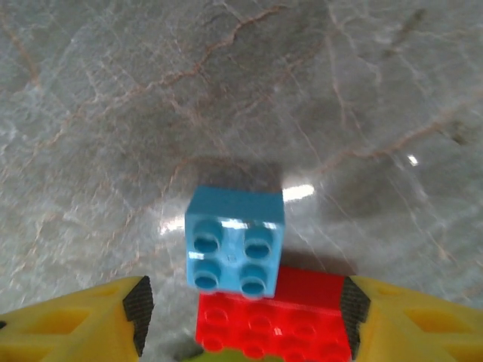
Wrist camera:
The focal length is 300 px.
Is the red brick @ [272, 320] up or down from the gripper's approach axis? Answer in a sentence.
To aim directly at the red brick @ [272, 320], the end effector must shift, in its own frame, down.
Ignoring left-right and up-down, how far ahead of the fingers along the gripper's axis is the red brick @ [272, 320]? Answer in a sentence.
Along the tool axis, the red brick @ [272, 320] sits beyond the tool tip by 0.007 m.
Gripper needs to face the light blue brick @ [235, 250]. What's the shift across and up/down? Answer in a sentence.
The gripper is lined up with the light blue brick @ [235, 250] once it moves 0.003 m to the left and 0.009 m up.
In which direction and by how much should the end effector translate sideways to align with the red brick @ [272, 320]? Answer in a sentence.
To be in line with the red brick @ [272, 320], the fingertips should slide 0.010 m to the right.
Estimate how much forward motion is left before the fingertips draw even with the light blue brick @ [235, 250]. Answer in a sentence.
For the fingertips to be even with the light blue brick @ [235, 250], the arm must advance 0.008 m.
